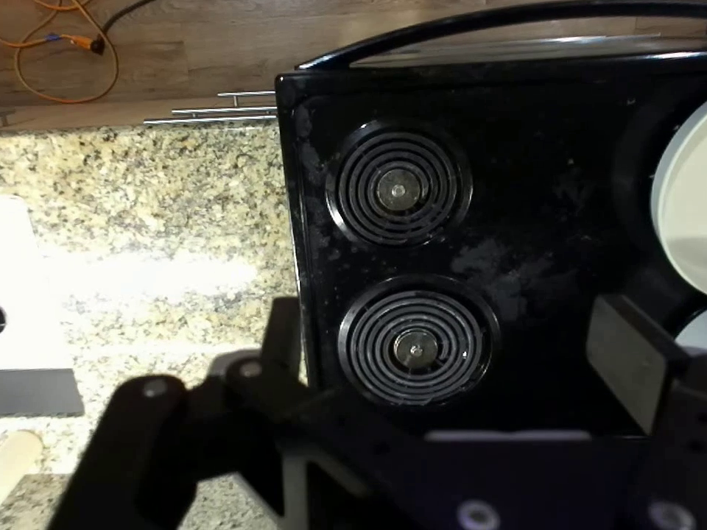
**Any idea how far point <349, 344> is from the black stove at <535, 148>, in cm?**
36.5 cm

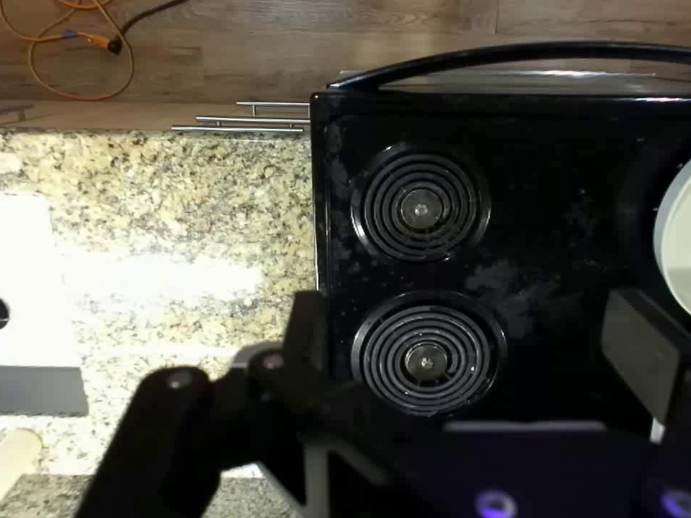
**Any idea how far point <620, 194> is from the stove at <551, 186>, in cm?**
9.6 cm

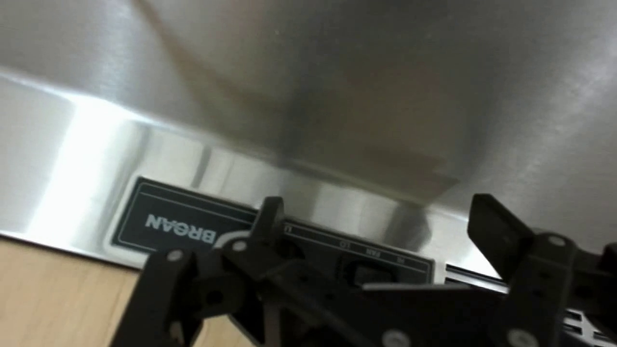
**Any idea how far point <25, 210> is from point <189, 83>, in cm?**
8.6 cm

